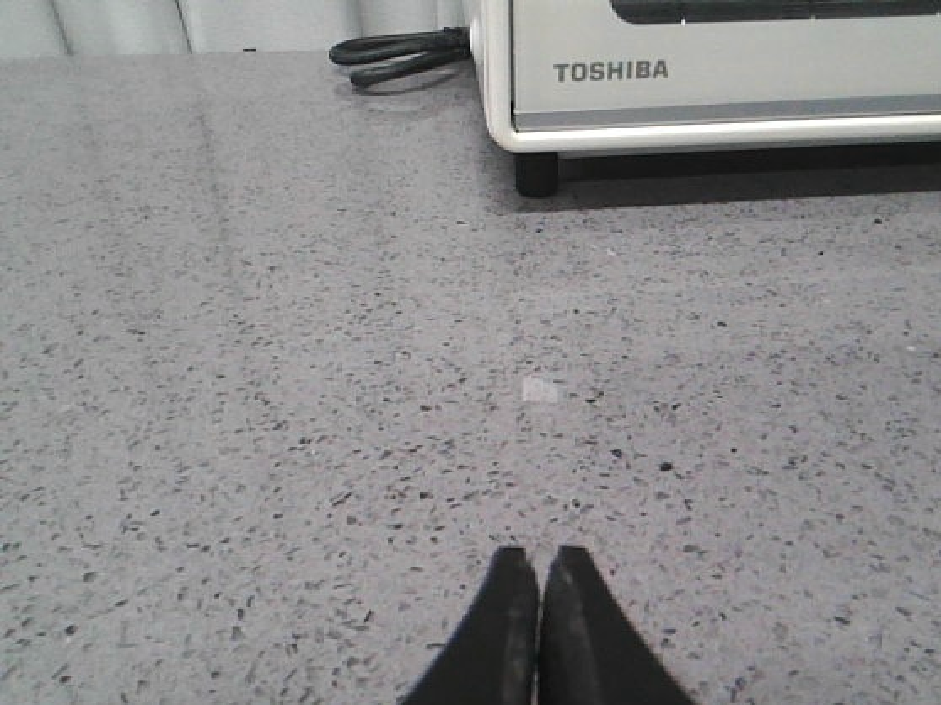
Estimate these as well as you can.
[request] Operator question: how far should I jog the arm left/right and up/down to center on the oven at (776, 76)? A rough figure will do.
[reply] Right: 9cm, up: 7cm
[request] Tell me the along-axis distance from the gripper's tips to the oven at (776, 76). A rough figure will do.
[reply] 23cm
